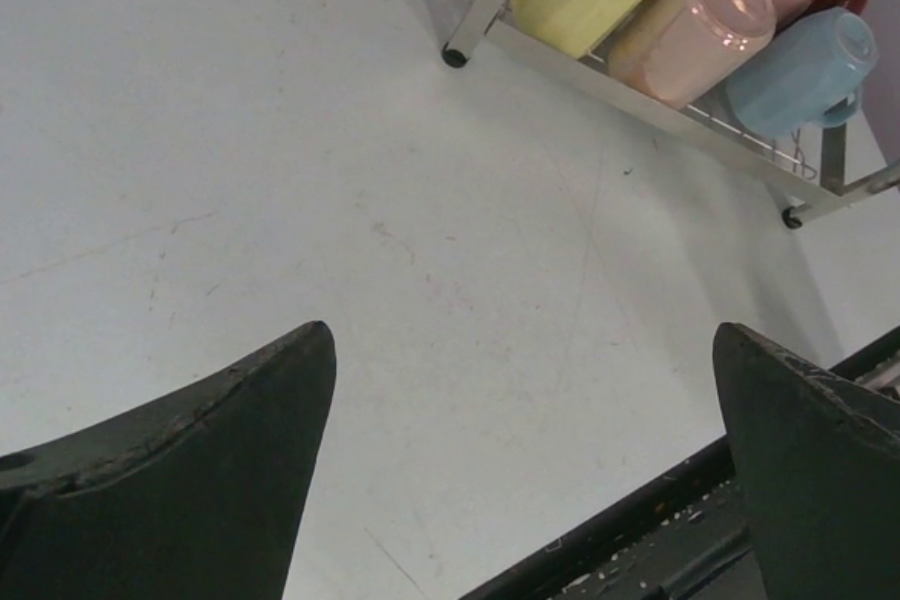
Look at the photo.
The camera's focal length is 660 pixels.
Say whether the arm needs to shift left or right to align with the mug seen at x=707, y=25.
right

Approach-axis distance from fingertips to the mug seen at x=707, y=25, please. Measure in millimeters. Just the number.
347

